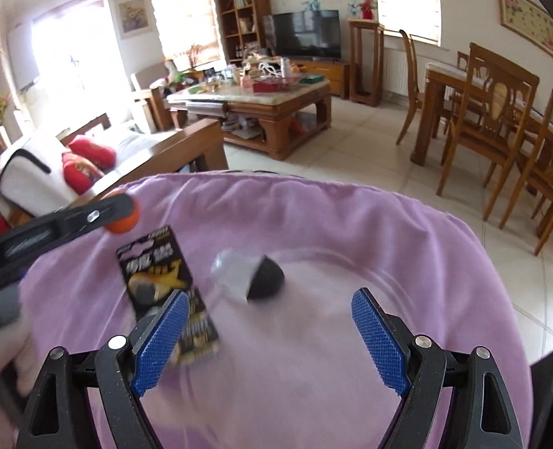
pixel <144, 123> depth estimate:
249.5 centimeters
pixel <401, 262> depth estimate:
16.2 centimeters
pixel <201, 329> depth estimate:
14.6 centimeters
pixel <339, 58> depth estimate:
252.5 centimeters
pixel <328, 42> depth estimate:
244.3 centimeters
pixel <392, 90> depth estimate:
255.8 centimeters
